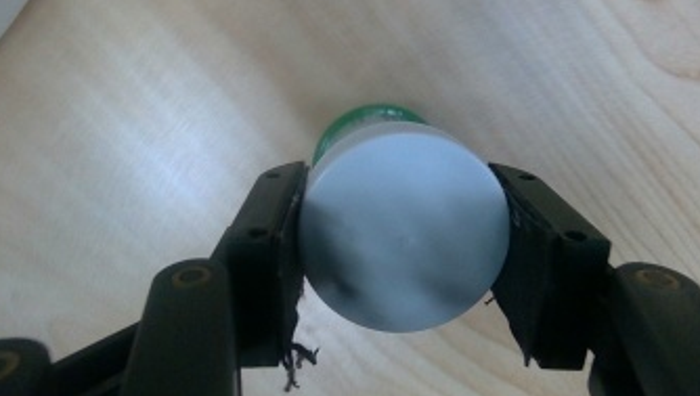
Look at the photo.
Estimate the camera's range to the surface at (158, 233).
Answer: 15.3 centimetres.
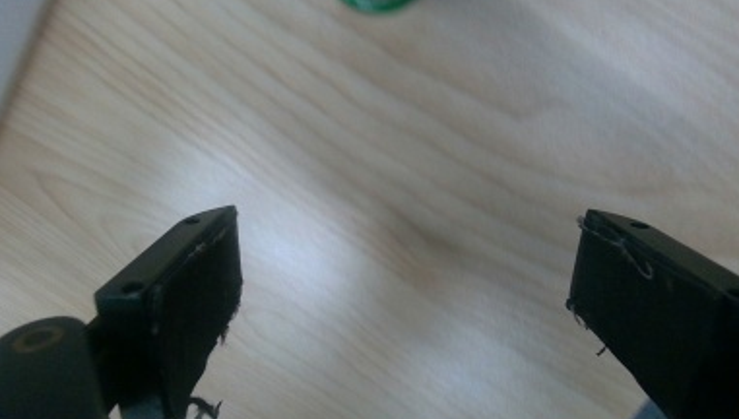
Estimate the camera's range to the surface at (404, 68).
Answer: 14.9 centimetres.
